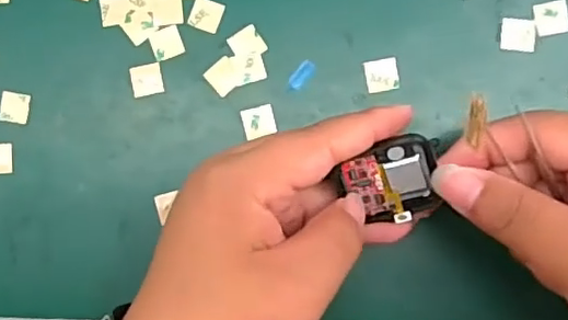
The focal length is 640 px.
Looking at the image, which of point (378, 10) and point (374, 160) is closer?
point (374, 160)

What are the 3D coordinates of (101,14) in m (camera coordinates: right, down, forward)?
(-0.094, -0.075, 0.319)

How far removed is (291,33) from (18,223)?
16.9cm

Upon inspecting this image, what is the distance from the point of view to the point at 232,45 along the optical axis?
32.0cm

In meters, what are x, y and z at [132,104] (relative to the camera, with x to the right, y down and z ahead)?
(-0.077, -0.028, 0.319)

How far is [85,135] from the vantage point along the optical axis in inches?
12.51

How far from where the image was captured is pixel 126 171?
12.45 inches

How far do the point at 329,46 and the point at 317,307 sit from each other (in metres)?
0.14

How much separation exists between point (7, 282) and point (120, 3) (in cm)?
15.4

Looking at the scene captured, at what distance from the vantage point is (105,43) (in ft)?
1.05

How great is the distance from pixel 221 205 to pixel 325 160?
46mm

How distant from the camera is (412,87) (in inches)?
12.74

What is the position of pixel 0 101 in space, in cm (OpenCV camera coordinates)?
(-14.7, -3.0, 31.7)

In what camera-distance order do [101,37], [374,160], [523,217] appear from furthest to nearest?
[101,37]
[374,160]
[523,217]

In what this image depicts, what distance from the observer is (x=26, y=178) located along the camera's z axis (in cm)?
31.7

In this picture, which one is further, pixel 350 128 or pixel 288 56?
pixel 288 56

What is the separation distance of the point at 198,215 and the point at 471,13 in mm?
171

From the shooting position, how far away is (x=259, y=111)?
322mm

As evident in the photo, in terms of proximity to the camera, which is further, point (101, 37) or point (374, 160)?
point (101, 37)

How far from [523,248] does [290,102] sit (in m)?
0.12

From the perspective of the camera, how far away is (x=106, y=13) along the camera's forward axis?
31.9 cm

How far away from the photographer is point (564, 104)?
1.068 feet

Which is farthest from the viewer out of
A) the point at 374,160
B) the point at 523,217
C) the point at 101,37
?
the point at 101,37
